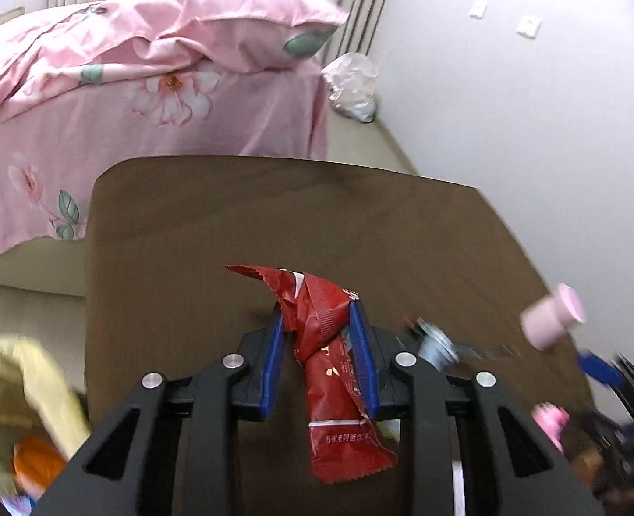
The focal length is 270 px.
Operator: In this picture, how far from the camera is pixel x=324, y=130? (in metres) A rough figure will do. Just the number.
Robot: 0.37
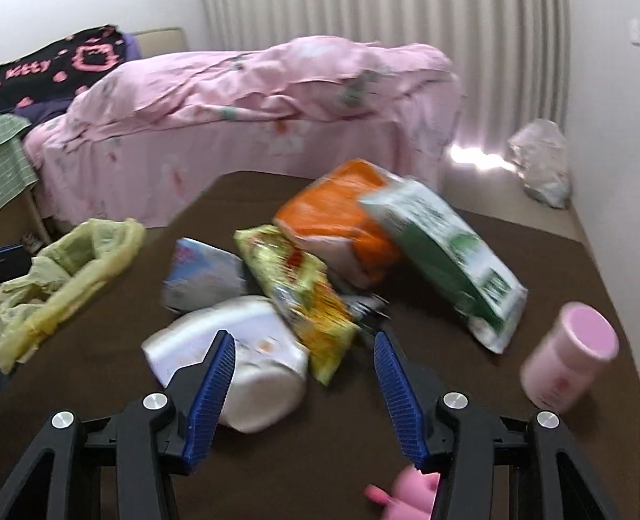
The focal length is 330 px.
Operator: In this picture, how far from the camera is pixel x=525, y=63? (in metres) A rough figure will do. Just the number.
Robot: 1.45
